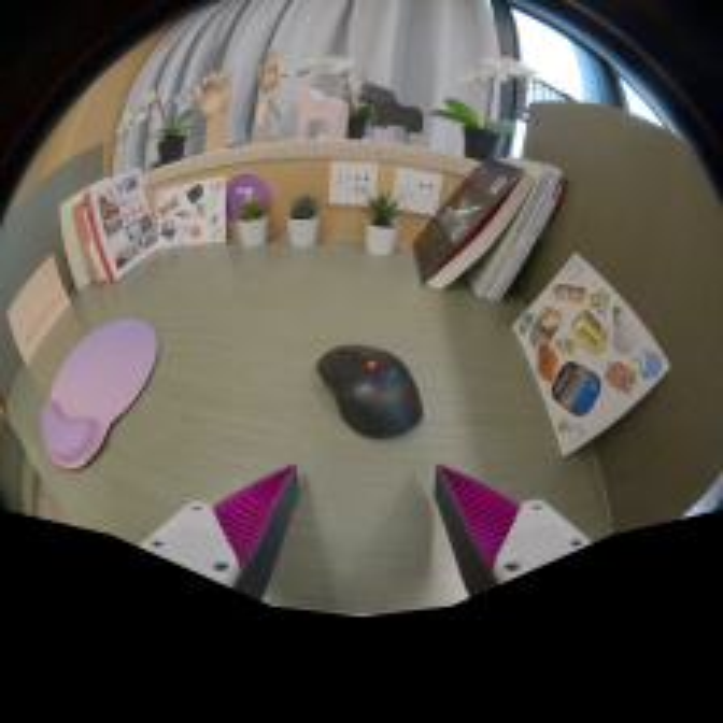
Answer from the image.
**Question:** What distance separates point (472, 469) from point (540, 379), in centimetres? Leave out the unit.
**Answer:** 15.7

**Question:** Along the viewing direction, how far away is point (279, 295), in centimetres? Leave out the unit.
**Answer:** 37.3

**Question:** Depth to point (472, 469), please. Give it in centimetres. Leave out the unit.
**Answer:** 21.2

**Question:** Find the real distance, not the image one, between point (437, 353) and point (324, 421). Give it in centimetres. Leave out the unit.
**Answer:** 15.2

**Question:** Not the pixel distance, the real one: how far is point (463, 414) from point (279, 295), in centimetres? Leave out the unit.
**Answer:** 28.0

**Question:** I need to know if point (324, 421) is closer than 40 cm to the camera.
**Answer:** Yes.

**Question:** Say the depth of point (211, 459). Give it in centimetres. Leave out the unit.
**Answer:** 19.9

